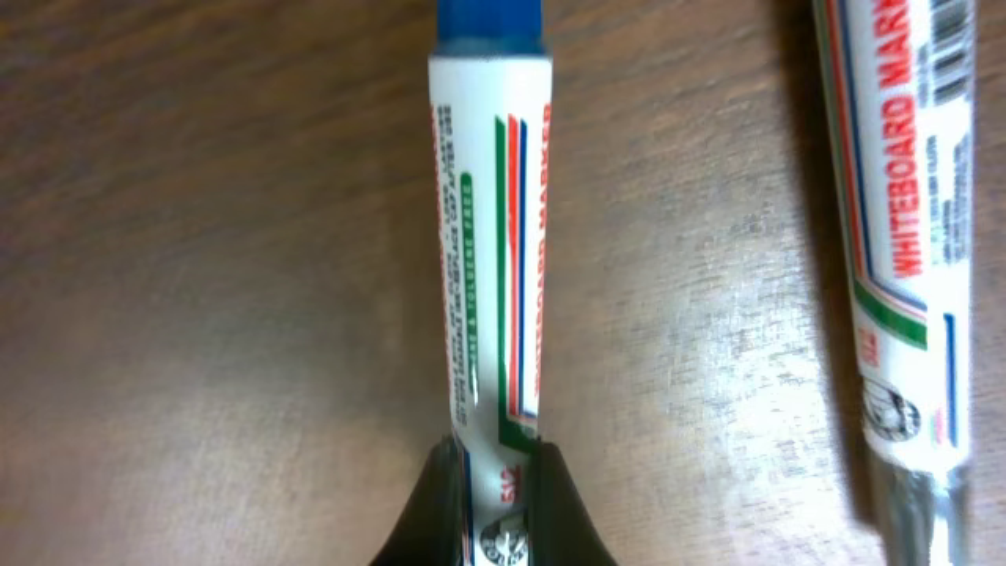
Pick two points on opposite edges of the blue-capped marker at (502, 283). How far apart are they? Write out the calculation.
True size ≈ 1.4 cm
Endpoints: (444, 283), (543, 283)
Size in the image = 543 − 444 = 99 px
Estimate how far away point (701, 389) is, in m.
0.101
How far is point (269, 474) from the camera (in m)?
0.111
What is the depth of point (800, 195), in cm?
8.4
